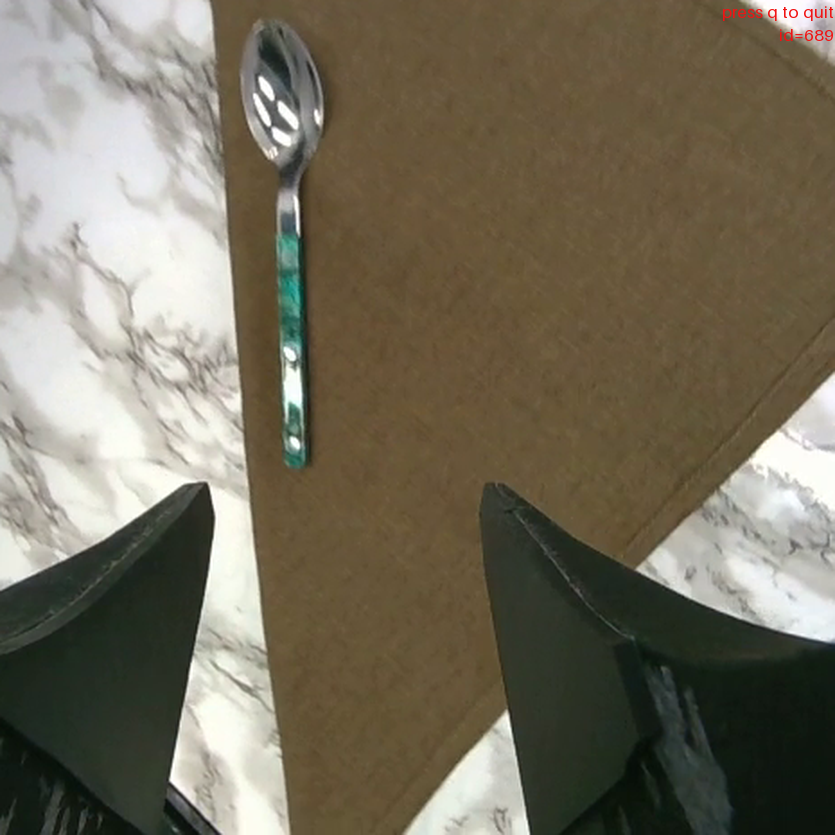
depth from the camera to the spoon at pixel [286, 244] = 34.7 cm
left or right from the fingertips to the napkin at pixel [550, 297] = right
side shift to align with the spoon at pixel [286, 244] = 3.5 cm to the left
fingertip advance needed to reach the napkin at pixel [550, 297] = 16.2 cm
